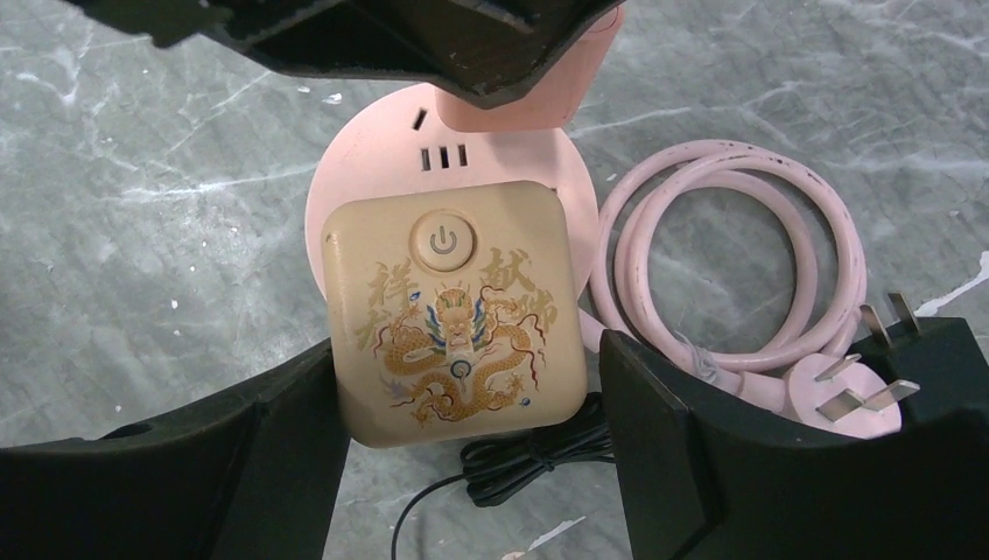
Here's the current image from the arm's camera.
Which half, bottom or top, does the pink wall plug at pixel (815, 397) occupy after the frame is given a three-quarter turn clockwise?
top
Which of the pink wall plug or the cream cube adapter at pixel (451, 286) sits with a smaller gap to the image's upper border?
the cream cube adapter
For a loop over y counting up from 0 in top-left-origin pixel coordinates, which is reached first, the cream cube adapter or the pink wall plug?
the cream cube adapter
Would a small pan to the left move the pink wall plug closer to the edge of the picture?
yes
Would a camera move just long enough to touch the cream cube adapter be too short to touch the pink wall plug?
yes
